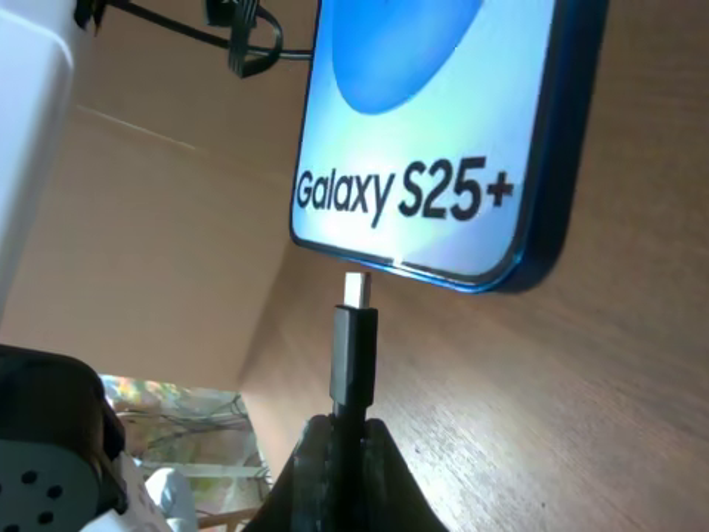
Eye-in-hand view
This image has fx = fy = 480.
How long would a straight line from the surface at column 454, row 90 to the surface at column 567, row 173 be, in inches? Leave out the unit.

0.9

How far from the camera would you say the surface at column 454, row 90 is, in inches? Leave out the unit.

2.9

The surface at column 191, row 362 — depth, in inches? Leave out the unit.

34.3

Of the surface at column 477, row 73 and the surface at column 331, row 166, which one is farther from the camera?

surface at column 331, row 166

The surface at column 486, row 39 and the surface at column 331, row 166: distance, in inches? Leave out the unit.

1.7

Report the depth value at the surface at column 567, row 173. Measure in inches. Leave out the unit.

2.4

